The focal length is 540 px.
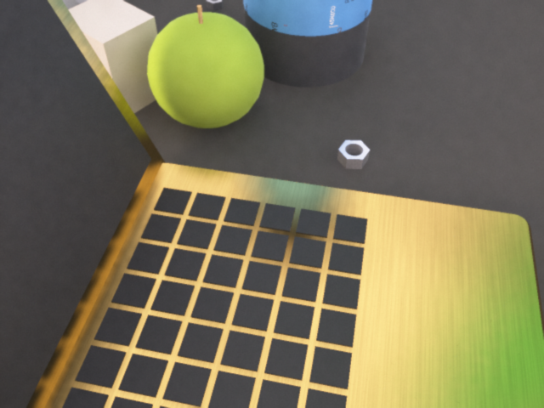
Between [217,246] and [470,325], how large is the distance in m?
0.123

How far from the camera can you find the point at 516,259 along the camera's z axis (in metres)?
0.264

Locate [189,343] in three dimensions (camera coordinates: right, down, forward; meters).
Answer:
(-0.036, 0.061, 0.234)

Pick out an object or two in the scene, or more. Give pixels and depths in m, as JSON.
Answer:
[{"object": "nut", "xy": [355, 150], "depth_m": 0.328}]

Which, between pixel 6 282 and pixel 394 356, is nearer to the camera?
pixel 6 282

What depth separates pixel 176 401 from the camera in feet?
0.714

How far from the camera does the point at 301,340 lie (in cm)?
23.6

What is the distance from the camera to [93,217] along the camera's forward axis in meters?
0.252

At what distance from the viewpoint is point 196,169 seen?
0.305 metres

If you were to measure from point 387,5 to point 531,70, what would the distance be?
12.9 centimetres

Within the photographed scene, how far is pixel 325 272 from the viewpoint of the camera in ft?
0.851

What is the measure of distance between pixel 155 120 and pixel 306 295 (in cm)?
16.8

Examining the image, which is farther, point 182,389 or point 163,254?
point 163,254

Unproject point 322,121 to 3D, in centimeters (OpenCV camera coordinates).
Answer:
(3.3, -5.3, 35.1)

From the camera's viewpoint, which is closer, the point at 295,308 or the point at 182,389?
the point at 182,389

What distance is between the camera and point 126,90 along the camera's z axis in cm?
34.1

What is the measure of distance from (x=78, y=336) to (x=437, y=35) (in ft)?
1.105

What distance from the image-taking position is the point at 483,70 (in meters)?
0.388
